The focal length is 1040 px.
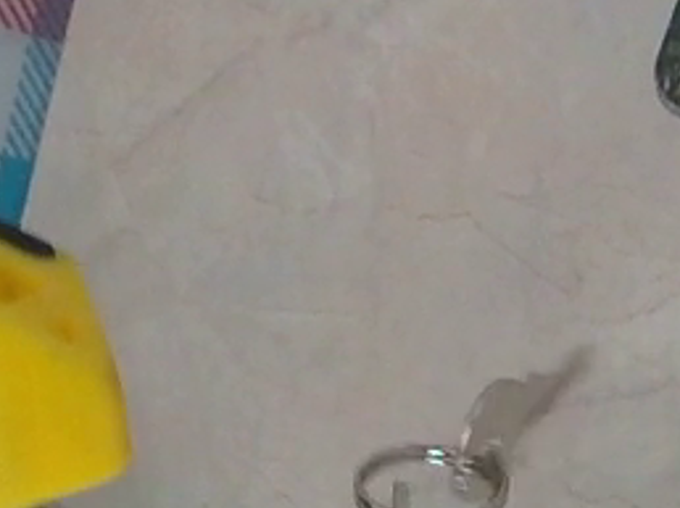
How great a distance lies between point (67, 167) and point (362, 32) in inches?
10.23

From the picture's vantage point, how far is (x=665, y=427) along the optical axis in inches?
13.91

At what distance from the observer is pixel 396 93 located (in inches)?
18.32

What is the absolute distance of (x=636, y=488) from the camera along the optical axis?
1.174ft

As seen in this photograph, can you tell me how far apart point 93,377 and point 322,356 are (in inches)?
13.57

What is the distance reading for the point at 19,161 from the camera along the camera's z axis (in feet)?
2.519

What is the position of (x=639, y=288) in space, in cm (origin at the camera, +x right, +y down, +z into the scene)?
(10.7, 1.2, 36.7)

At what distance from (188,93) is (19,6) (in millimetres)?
231

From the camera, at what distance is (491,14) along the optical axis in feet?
1.415

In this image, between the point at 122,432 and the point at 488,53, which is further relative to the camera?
the point at 488,53

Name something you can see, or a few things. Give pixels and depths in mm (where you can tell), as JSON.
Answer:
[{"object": "small round ring", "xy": [428, 488]}, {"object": "key", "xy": [515, 404], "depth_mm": 399}]

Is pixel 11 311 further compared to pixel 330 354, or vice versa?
pixel 330 354

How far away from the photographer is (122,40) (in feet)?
2.083

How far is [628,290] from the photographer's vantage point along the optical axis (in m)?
0.370

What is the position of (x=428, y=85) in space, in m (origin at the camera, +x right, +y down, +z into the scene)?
(0.039, -0.073, 0.453)

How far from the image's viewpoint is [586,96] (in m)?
0.393

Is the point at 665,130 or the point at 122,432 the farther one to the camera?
the point at 665,130

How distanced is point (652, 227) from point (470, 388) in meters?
0.100
